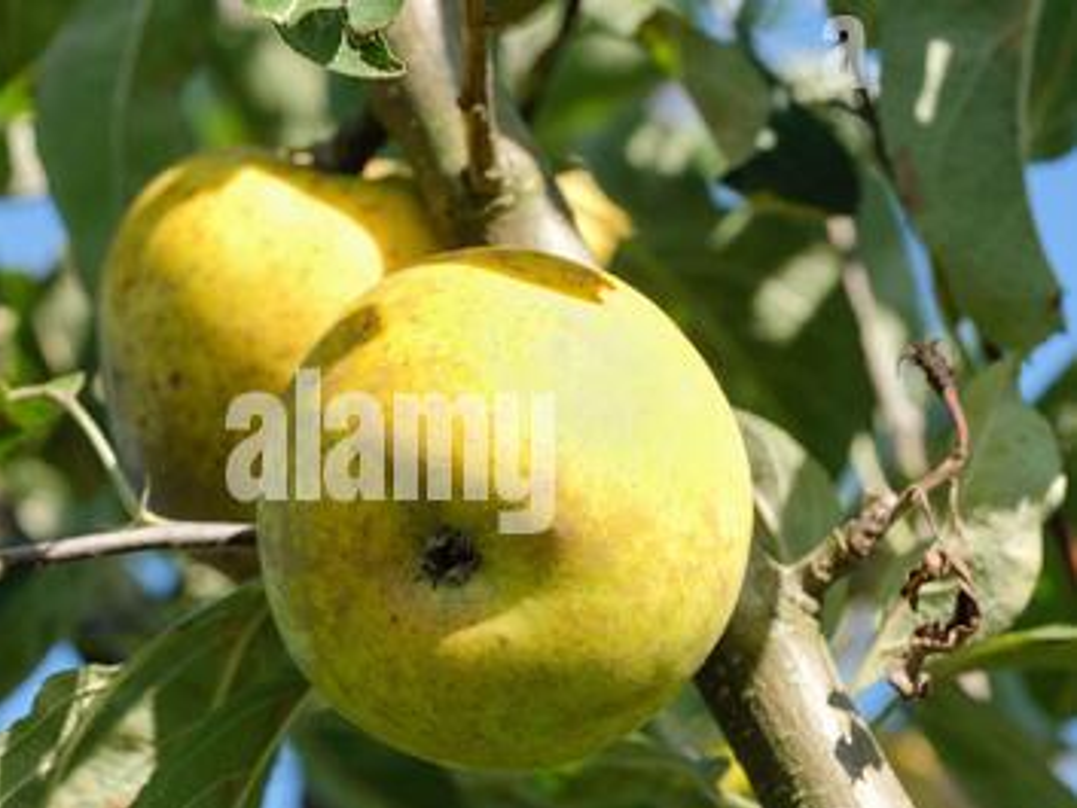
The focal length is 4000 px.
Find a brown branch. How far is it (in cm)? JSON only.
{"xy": [880, 352], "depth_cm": 86.6}
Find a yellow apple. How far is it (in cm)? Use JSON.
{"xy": [483, 583], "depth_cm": 56.8}
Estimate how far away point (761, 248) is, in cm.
82.3
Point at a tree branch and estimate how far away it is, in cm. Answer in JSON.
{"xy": [819, 763], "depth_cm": 60.1}
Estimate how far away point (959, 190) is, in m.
0.689
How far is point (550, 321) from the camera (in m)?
0.577
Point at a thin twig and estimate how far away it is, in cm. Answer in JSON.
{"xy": [889, 501], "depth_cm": 60.4}
